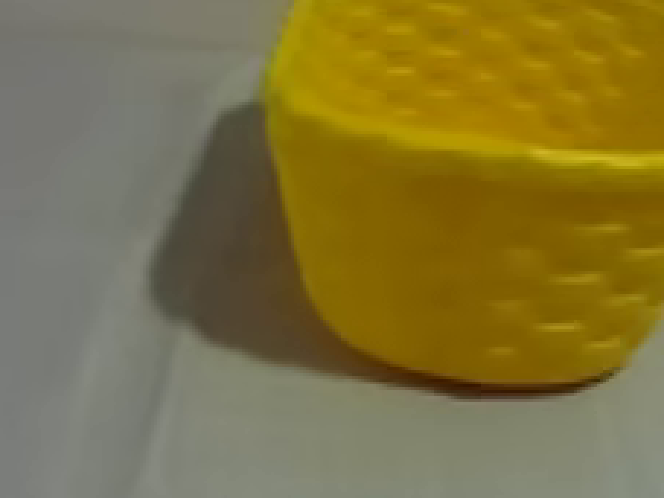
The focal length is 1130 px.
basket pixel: (511, 158)
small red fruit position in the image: Not in view
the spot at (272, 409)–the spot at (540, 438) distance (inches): 4.1
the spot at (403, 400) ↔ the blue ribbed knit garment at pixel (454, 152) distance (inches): Not in view
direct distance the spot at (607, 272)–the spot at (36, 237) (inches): 10.4
